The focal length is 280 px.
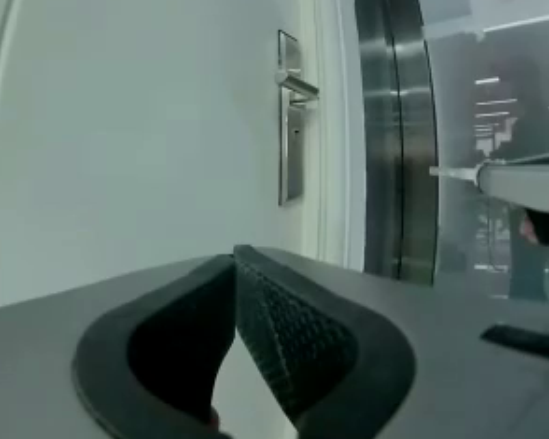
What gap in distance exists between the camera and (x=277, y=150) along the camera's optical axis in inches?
19.47

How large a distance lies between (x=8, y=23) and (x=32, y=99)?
0.077 metres

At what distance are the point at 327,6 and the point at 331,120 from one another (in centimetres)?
27.7

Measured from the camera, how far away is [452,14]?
66.9 centimetres

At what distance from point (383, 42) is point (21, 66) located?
3.129 feet

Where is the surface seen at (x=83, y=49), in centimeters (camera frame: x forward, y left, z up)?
(20.2, 19.1, 15.7)

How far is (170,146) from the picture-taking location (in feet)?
1.037

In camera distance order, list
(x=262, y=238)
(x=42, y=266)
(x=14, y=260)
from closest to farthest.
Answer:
1. (x=14, y=260)
2. (x=42, y=266)
3. (x=262, y=238)

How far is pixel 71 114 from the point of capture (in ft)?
0.701

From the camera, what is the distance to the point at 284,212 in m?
0.535

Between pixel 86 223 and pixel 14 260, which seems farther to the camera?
pixel 86 223

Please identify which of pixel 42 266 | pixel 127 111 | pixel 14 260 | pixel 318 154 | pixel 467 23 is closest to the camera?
pixel 14 260

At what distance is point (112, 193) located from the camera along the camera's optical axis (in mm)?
268

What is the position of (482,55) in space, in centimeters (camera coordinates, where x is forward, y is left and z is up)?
(66.2, -64.8, 42.6)

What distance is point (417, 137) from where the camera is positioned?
0.815 metres

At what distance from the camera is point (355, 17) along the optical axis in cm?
70.8

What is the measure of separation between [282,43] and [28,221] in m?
0.497

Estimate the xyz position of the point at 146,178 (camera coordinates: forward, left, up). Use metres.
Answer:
(0.298, 0.144, 0.041)

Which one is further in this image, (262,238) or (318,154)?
(318,154)

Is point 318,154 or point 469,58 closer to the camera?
point 318,154

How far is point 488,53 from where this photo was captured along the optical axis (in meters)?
0.652

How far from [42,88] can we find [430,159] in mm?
933

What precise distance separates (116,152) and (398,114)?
833 millimetres
